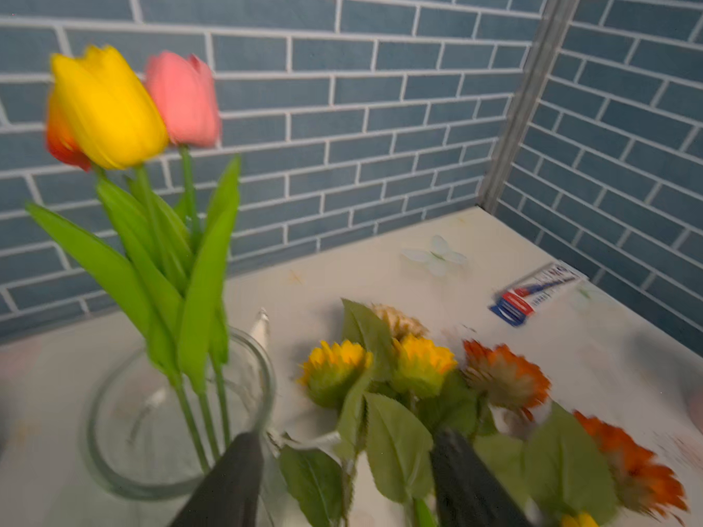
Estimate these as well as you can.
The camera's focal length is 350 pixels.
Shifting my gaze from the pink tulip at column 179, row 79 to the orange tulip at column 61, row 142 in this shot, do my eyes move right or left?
Left
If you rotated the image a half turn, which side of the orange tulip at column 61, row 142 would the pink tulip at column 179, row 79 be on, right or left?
Left
